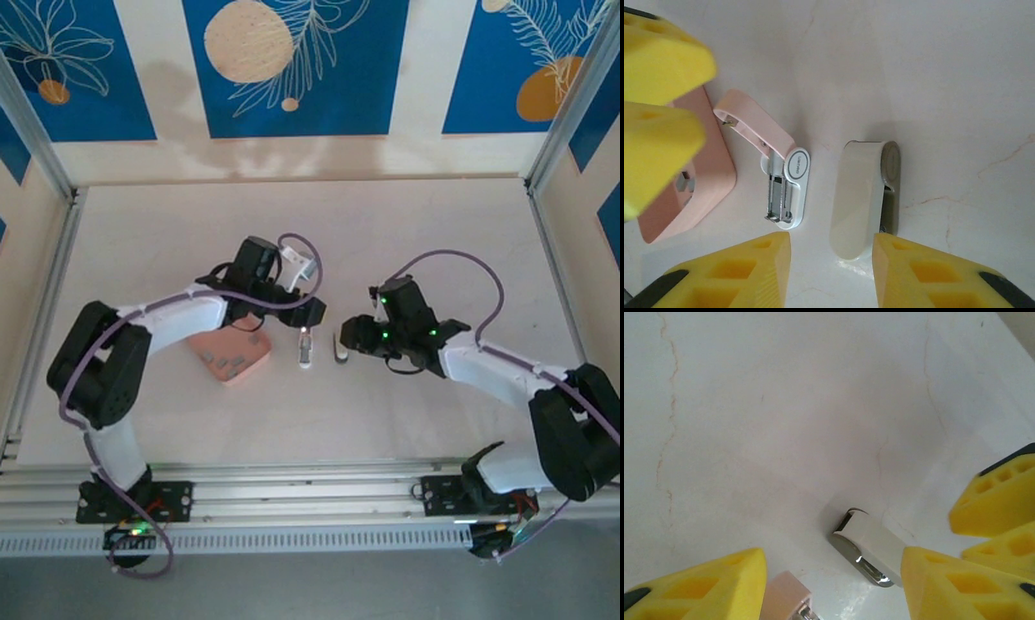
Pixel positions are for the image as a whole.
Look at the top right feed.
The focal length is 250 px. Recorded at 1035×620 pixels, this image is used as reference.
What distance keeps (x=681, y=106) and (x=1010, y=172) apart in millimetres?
254

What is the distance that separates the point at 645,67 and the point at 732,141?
5.07 inches

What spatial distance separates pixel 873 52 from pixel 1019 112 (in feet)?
0.29

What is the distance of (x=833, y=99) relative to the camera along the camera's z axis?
7.14 inches

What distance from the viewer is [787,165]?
172 mm

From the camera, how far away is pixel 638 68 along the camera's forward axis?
0.12 meters

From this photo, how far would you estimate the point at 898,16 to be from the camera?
0.508ft

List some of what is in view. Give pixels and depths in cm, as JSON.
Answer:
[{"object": "pink stapler", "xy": [770, 157], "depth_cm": 18.4}, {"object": "shallow pink tray", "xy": [714, 161], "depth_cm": 22.4}, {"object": "staples", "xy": [685, 183], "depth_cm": 28.4}]

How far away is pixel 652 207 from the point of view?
0.918 ft

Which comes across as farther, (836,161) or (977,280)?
(836,161)

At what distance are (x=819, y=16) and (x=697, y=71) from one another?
0.344ft

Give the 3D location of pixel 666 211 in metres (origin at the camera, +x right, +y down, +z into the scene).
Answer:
(-0.185, 0.066, 0.287)

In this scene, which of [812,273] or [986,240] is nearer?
[986,240]

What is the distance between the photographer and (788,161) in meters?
0.17

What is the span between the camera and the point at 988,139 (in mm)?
127

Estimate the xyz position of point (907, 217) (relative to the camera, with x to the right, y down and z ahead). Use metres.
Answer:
(0.047, 0.038, 0.150)

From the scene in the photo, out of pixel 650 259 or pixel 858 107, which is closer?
pixel 858 107

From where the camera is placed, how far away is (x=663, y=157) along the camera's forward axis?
8.4 cm
